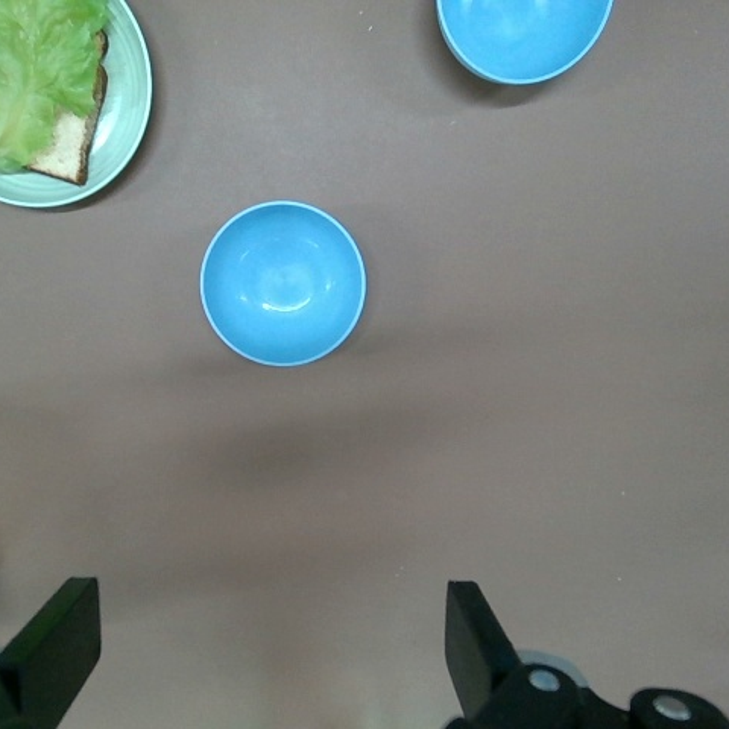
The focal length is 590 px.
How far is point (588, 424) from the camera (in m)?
0.569
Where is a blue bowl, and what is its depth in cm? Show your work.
Position in the image: (283, 272)
Endpoints: (201, 283), (365, 283)
Apparent span = 365 − 201 = 164 px
Physical span ≈ 13.4 cm
Depth = focal length × physical span ÷ apparent span = 590 × 13.4 ÷ 164 = 48.2 cm
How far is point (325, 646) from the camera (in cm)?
62.2
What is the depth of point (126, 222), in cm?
51.6
